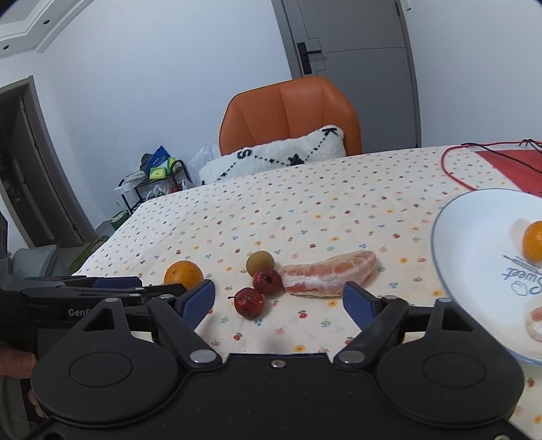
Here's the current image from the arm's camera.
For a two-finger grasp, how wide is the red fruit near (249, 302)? 2.6 cm
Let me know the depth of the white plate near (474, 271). 16.8 cm
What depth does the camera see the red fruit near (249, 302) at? 19.8 cm
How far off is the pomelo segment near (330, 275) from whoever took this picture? 19.8 cm
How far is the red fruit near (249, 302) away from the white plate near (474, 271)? 19.8 cm
